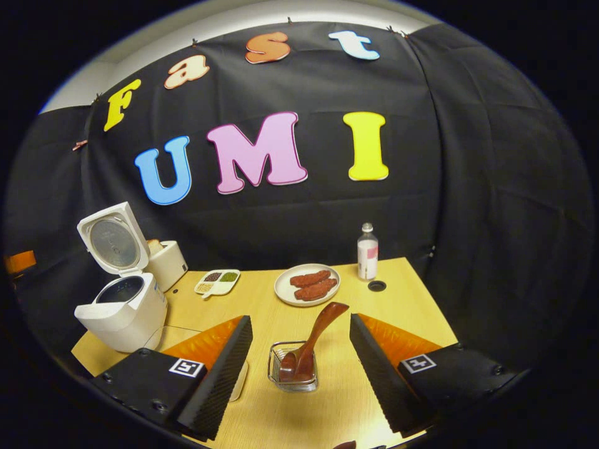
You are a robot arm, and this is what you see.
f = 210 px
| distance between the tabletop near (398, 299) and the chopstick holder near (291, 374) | 35.6 centimetres. |
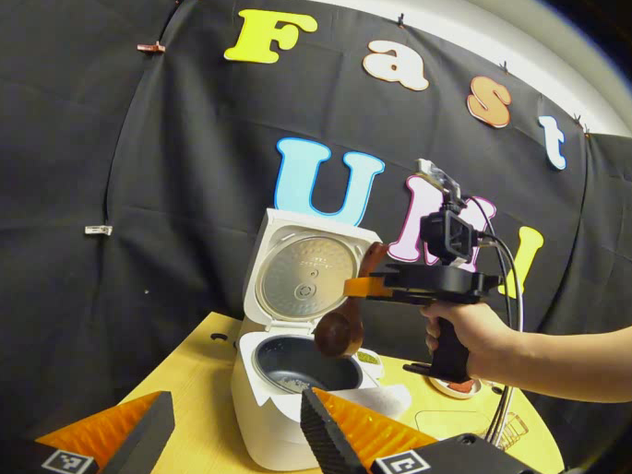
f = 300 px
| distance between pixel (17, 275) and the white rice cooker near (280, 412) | 69.5 centimetres. |
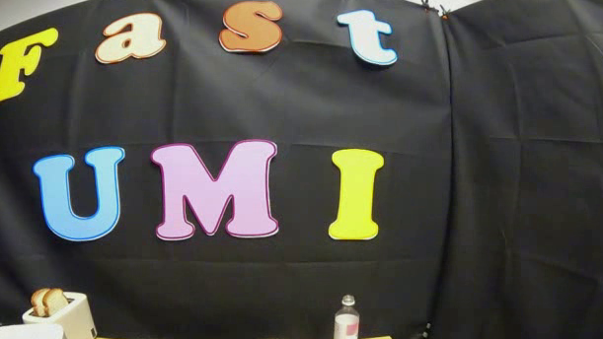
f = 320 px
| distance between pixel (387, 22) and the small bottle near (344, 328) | 119.0 centimetres. |
